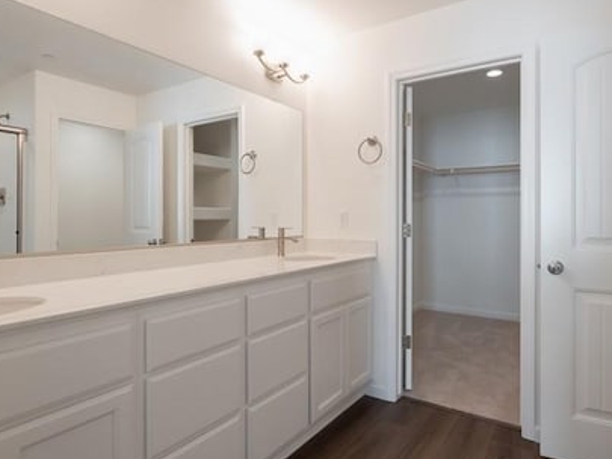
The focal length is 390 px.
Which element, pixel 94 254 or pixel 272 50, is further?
pixel 272 50

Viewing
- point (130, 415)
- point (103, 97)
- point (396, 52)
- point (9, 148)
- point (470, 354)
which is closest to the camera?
point (130, 415)

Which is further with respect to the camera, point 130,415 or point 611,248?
point 611,248

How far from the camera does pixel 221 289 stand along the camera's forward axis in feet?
4.89

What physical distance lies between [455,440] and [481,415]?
1.04 feet

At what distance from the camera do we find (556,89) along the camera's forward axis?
1805 millimetres

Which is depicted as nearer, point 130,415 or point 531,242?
point 130,415

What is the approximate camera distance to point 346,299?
7.38 feet

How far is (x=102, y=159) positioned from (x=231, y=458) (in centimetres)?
136

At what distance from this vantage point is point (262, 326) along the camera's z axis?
1.68 meters

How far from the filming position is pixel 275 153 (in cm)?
256

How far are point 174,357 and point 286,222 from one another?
144 centimetres

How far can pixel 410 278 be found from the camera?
104 inches

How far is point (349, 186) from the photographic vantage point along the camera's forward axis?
2.63 metres

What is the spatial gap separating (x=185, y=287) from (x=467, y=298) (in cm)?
401

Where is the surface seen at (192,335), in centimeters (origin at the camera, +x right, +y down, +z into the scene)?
(-39, 37, 138)

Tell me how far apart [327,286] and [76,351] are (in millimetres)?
1240

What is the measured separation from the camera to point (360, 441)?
2069 millimetres

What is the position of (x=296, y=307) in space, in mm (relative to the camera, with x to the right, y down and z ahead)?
(-39, 365, 1866)

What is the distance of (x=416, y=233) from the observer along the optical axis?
15.6ft

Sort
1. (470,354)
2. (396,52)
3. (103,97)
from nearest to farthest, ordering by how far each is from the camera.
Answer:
(103,97), (396,52), (470,354)

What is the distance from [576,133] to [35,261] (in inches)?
93.5

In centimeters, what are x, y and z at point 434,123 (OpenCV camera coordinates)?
(159, -132, 468)
